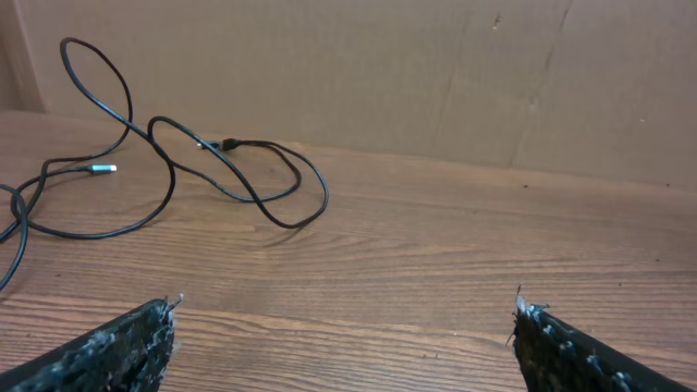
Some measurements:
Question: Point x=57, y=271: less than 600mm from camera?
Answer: Yes.

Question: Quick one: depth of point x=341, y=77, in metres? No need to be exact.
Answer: I'd say 0.57m.

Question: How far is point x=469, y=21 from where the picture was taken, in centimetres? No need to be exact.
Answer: The depth is 53cm.

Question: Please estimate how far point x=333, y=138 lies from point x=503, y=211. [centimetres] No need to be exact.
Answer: Estimated: 30cm.

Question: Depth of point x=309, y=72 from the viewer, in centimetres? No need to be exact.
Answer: The depth is 56cm.

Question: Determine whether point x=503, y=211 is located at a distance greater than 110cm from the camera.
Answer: No.

